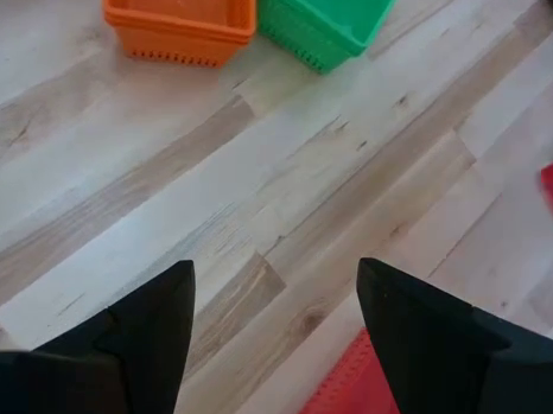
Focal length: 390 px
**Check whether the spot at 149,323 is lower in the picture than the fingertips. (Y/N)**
Y.

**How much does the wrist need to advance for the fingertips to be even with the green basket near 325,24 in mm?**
260 mm.

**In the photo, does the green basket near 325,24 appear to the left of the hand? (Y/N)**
N.

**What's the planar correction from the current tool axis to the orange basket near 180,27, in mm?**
Left by 56 mm, then up by 86 mm.

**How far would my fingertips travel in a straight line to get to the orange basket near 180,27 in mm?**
240 mm.

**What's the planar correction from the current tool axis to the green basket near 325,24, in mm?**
Right by 60 mm, then up by 93 mm.

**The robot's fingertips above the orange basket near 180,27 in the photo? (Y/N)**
N.

